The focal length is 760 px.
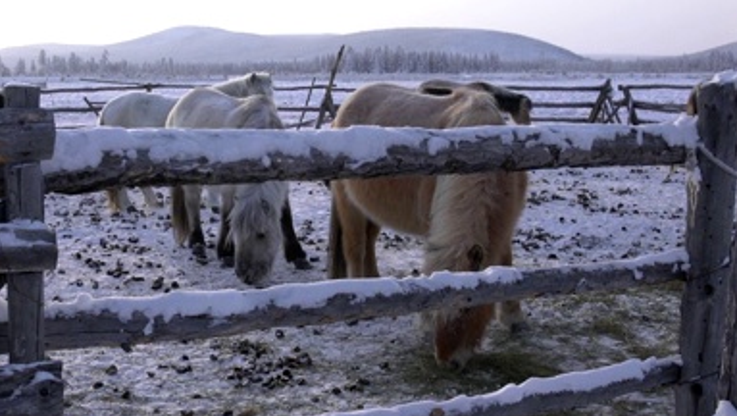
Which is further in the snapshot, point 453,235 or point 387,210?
point 387,210

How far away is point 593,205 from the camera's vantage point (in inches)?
484

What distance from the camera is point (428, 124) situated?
6.36 m

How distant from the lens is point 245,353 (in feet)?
18.8

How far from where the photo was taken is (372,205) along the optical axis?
671 cm

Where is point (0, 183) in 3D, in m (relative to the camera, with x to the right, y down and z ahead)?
(-1.12, -0.07, 2.21)

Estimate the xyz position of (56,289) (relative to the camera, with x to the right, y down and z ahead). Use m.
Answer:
(-2.94, 0.78, 6.90)

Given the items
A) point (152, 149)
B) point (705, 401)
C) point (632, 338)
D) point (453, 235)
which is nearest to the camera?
point (152, 149)

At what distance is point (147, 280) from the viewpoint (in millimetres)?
7513

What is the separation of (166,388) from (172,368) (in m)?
0.33

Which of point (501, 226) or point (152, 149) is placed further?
point (501, 226)

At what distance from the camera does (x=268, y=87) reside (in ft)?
35.2

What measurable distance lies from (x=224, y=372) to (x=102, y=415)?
3.35 feet

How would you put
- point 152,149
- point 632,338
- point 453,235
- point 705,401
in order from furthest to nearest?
point 632,338 > point 453,235 > point 705,401 > point 152,149

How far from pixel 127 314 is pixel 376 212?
4.17 meters

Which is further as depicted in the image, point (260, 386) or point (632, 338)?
point (632, 338)

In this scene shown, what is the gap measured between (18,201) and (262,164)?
861 millimetres

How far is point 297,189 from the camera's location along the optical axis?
46.9ft

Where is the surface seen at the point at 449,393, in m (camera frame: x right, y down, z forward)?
(0.52, 1.22, 5.10)

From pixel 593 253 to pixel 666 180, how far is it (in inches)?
292

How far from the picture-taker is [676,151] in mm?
3727

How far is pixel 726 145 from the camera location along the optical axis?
373 centimetres

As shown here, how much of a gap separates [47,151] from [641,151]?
2.65 m
